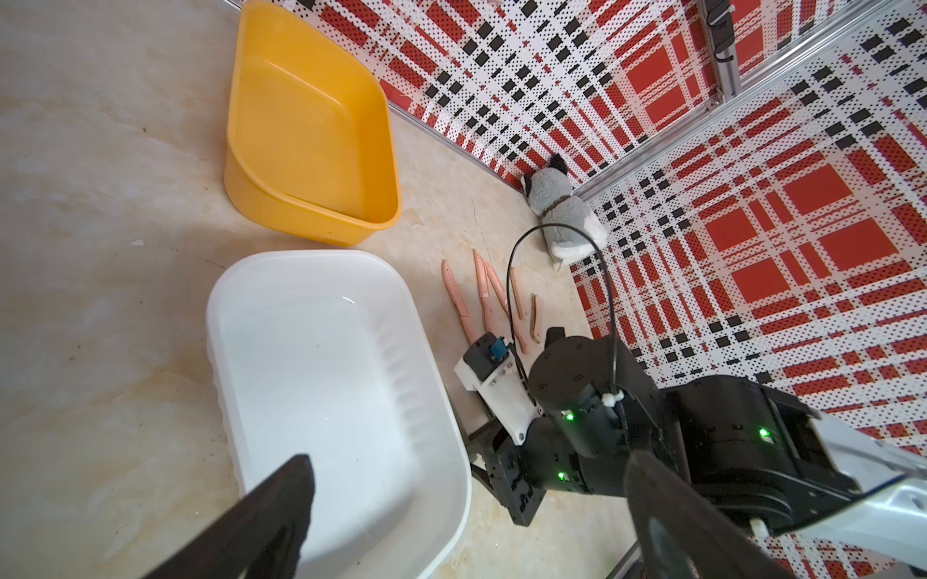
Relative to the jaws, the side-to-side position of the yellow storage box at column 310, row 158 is 7 in left.
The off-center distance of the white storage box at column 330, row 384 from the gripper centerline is 5 in left.
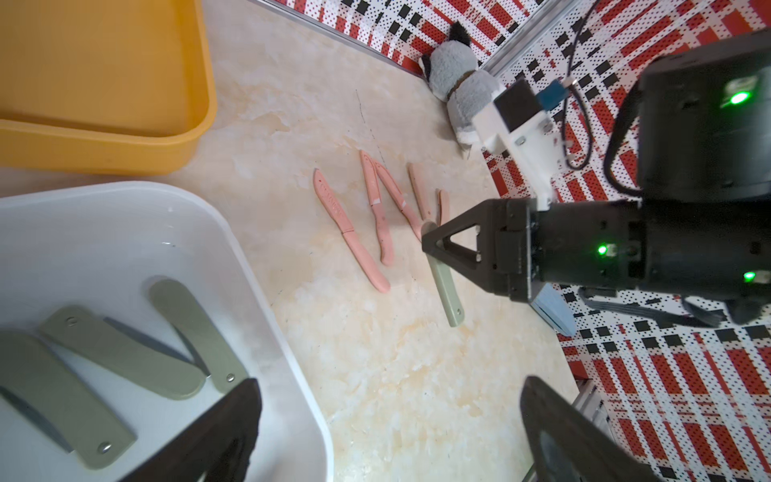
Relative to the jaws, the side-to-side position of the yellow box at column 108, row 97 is 10 in left.
